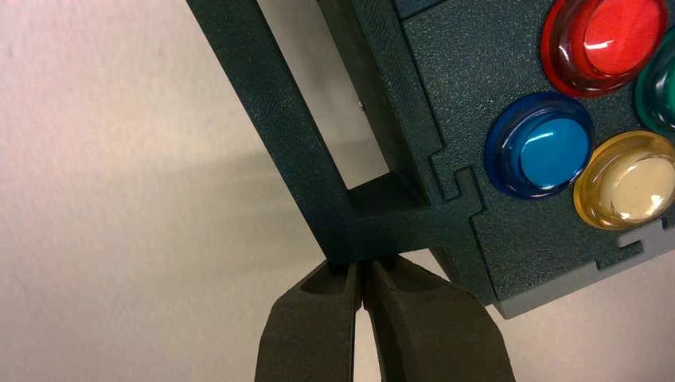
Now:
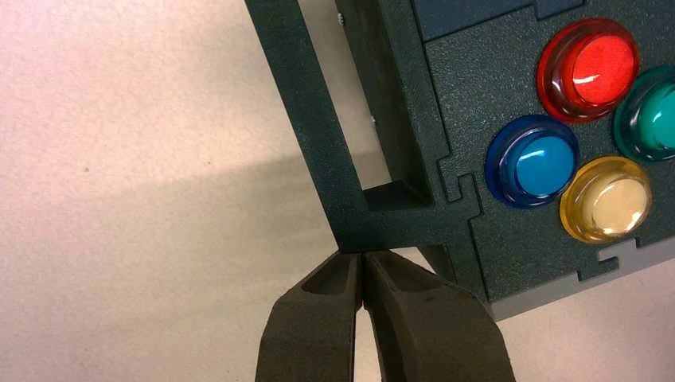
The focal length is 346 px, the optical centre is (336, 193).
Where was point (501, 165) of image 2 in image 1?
moved
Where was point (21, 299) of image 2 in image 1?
out of view
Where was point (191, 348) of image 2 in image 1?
[145, 273]
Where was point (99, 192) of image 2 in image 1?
[26, 84]
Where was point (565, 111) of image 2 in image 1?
moved
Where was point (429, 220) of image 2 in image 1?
moved
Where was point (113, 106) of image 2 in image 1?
out of view
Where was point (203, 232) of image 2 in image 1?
[153, 139]
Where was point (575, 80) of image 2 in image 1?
moved
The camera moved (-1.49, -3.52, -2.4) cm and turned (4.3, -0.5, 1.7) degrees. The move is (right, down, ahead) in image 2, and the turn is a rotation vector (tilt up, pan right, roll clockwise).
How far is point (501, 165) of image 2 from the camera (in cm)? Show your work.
Match in image 1: it moved, so can't triangulate
Depth ≈ 11.4 cm
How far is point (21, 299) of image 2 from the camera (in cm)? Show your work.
Match in image 1: out of view, so can't triangulate
Depth ≈ 20.5 cm
